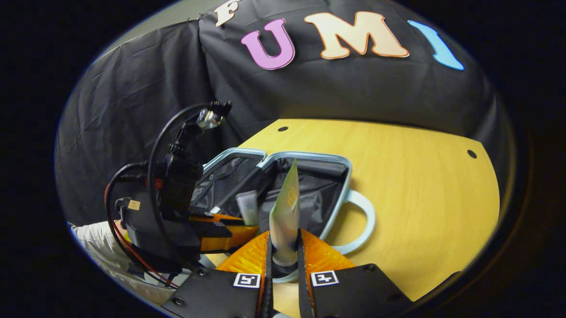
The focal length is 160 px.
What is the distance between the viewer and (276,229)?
0.100 meters

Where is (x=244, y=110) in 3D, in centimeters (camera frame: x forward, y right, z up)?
(88.4, -23.4, 34.6)

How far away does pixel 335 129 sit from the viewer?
0.604 m

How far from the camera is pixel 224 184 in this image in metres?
0.485

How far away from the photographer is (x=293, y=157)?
423 millimetres

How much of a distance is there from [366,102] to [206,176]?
72.7cm

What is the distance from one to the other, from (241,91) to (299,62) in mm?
405

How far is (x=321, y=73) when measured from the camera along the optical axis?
1.771 feet

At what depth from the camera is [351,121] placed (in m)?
0.620

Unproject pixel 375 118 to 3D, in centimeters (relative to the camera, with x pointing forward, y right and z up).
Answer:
(56.1, 40.0, 20.7)

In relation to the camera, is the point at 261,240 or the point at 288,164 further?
the point at 288,164

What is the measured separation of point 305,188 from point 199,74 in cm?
98.1

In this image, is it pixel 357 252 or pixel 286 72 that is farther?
pixel 286 72

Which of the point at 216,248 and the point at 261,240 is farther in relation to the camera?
the point at 216,248

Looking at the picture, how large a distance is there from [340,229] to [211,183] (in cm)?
45.6

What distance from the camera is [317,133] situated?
24.79 inches

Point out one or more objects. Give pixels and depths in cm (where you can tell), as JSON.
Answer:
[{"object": "white sleeve", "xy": [92, 237]}, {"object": "suitcase", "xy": [342, 190]}, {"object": "pale blue carry handle", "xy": [364, 218], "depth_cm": 27.0}, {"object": "yellow wooden table", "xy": [407, 181], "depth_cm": 29.7}]

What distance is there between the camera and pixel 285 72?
23.86 inches
